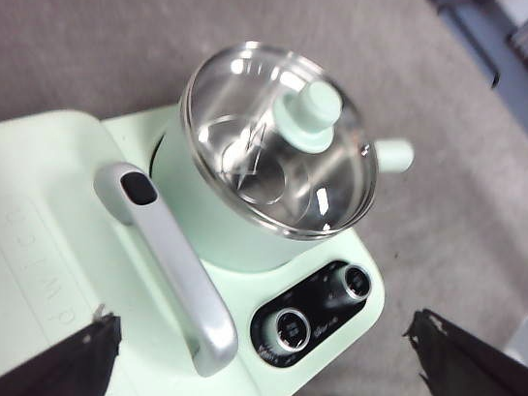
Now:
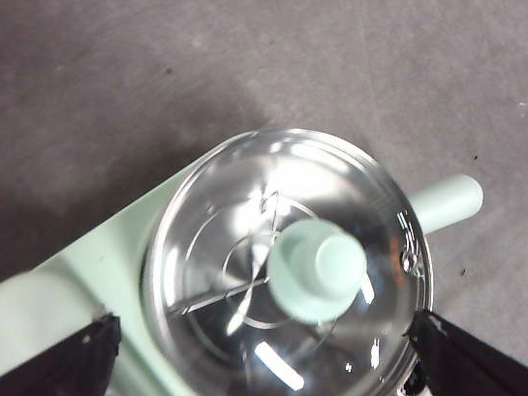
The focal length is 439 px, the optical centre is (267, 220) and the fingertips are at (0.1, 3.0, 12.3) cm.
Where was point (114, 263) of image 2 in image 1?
[134, 146]
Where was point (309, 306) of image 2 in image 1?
[302, 137]
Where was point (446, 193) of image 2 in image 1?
[387, 147]
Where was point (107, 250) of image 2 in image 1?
[129, 135]
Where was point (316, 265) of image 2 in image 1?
[307, 100]
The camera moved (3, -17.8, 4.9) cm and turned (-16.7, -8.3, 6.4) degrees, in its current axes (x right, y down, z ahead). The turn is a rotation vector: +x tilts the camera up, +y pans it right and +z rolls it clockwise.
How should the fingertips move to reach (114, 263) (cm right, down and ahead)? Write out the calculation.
Same point in image 1: (134, 146)
Lens distortion: small
With the camera's turn undone = (134, 146) rotated by (16.7, 8.3, -6.4) degrees = (177, 22)
Shift in y = 22 − 263 = -241 px
Pixels from centre = 22 − 220 = -198 px
Depth = (focal length × move down − pixels from centre × move ahead) ÷ shift = (439 × (-17.8) − (-198) × 4.9) ÷ (-241) = (-7814.2 − (-970.2)) ÷ (-241) = -6844 ÷ (-241) = 28.4 cm
Right of the camera = (x − centre x) × depth ÷ focal length = (114 − 267) × 28.4 ÷ 439 = -9.9 cm
Down from the camera = (y − centre y) × depth ÷ focal length = (263 − 220) × 28.4 ÷ 439 = 2.8 cm
Offset = (right, down, depth) − fingertips = (-9.9, 2.8, 28.4) − (0.1, 3.0, 12.3) = (-10.0, -0.2, 16.1) cm
Between the fingers? no
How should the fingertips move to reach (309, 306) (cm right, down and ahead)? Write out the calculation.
Same point in image 1: (302, 137)
Lens distortion: small
With the camera's turn undone = (302, 137) rotated by (16.7, 8.3, -6.4) degrees = (356, -19)
Shift in y = -19 − 306 = -325 px
Pixels from centre = -19 − 220 = -239 px
Depth = (focal length × move down − pixels from centre × move ahead) ÷ shift = (439 × (-17.8) − (-239) × 4.9) ÷ (-325) = (-7814.2 − (-1171.1)) ÷ (-325) = -6643.1 ÷ (-325) = 20.4 cm
Right of the camera = (x − centre x) × depth ÷ focal length = (309 − 267) × 20.4 ÷ 439 = 2.0 cm
Down from the camera = (y − centre y) × depth ÷ focal length = (306 − 220) × 20.4 ÷ 439 = 4.0 cm
Offset = (right, down, depth) − fingertips = (2.0, 4.0, 20.4) − (0.1, 3.0, 12.3) = (1.9, 1.0, 8.1) cm
Between the fingers? no
